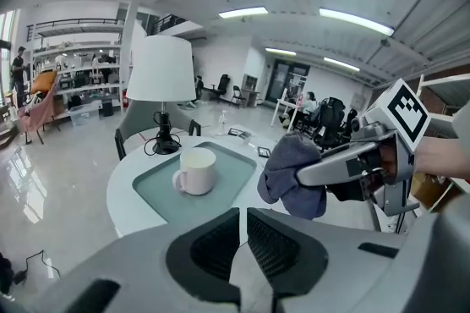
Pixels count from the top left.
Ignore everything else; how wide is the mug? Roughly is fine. 8 cm
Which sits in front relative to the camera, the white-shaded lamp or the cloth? The cloth
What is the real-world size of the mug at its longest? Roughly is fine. 12 cm
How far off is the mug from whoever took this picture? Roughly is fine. 26 cm
